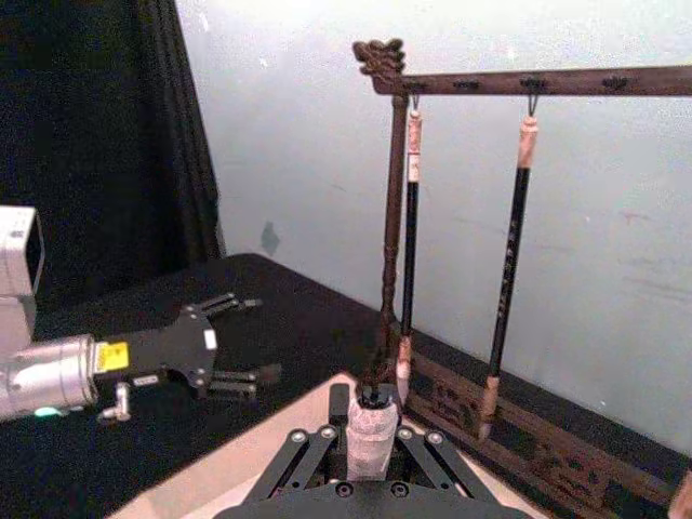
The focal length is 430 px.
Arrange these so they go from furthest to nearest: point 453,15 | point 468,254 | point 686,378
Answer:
point 468,254
point 453,15
point 686,378

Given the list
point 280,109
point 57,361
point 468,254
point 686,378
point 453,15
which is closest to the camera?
point 57,361

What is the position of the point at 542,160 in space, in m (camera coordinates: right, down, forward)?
(0.197, -0.099, 0.421)

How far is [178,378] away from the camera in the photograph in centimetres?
35.6

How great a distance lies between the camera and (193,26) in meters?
0.82

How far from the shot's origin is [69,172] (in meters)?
0.77

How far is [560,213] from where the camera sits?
0.42 meters

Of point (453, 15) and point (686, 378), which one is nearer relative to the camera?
point (686, 378)

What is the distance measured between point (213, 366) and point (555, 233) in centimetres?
35.4

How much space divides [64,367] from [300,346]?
314mm

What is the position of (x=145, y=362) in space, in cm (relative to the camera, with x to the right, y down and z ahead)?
(-16.3, 8.5, 34.8)

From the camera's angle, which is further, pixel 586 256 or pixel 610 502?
pixel 586 256

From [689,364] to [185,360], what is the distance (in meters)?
0.45

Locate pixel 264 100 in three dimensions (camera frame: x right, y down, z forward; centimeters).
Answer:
(-13.5, -27.3, 72.4)

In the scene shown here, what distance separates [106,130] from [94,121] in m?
0.02

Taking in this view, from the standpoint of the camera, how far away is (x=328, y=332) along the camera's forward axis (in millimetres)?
623

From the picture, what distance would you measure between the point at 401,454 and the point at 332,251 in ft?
1.94

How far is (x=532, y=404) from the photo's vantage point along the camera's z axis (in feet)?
1.54

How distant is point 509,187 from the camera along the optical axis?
0.46m

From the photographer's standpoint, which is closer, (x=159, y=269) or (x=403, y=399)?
(x=403, y=399)

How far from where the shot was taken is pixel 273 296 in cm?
73.0

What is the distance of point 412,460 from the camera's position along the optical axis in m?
0.13

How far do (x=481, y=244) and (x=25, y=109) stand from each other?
76.0 cm
